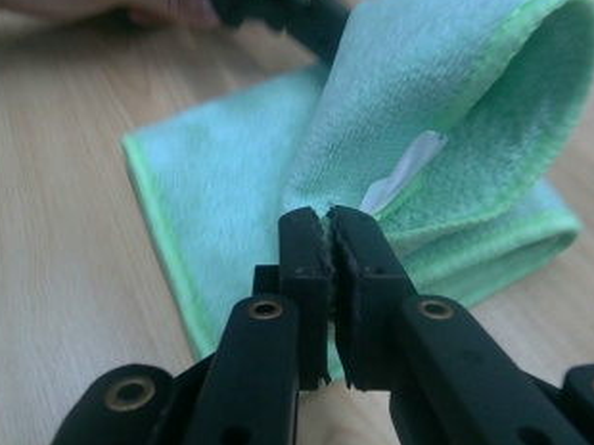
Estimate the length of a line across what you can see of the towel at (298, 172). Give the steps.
Actual span ≈ 14.3 cm
Endpoints: (141, 203), (575, 119)
Span in pixels = √((575 − 141)² + (203 − 119)²) = 442 px
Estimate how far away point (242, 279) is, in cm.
13.6
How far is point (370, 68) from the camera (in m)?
0.10
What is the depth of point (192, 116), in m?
0.18
